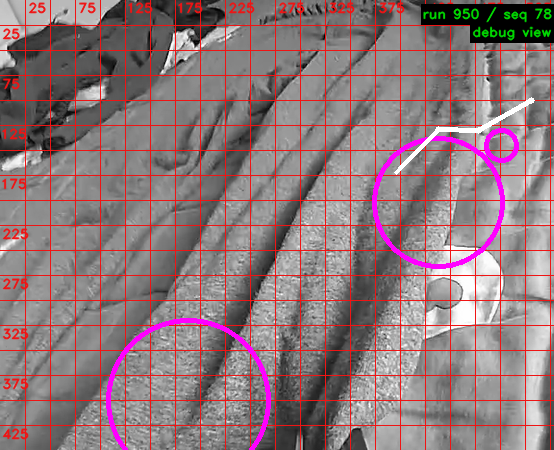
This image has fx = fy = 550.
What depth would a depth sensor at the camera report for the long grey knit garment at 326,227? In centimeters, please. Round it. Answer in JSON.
{"value_cm": 28}
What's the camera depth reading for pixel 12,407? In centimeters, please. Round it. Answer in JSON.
{"value_cm": 30}
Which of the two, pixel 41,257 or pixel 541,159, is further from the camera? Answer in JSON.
{"value": "pixel 41,257"}
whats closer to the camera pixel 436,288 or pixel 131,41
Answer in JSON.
{"value": "pixel 436,288"}
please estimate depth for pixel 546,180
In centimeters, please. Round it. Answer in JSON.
{"value_cm": 30}
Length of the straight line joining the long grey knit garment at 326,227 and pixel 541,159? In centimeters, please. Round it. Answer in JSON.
{"value_cm": 15}
